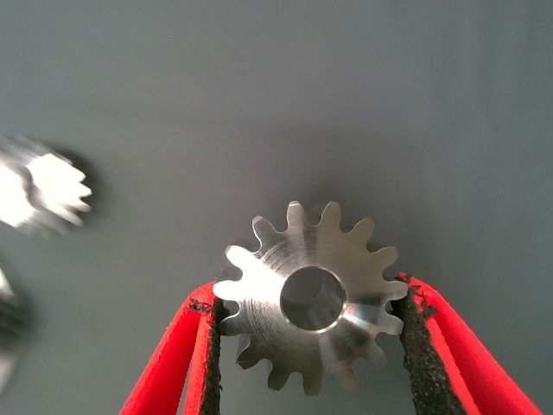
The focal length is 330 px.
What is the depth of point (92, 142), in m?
0.18
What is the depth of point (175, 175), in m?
0.19
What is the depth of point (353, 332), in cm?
8.0
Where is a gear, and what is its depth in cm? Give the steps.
Pixel: (312, 349)
Edges: (294, 201), (325, 371)
Apparent span = √((325 − 294)² + (371 − 201)²) = 173 px
Real span ≈ 4.2 cm
Depth = focal length × real span / apparent span = 330 × 4.2 / 173 = 8.0 cm
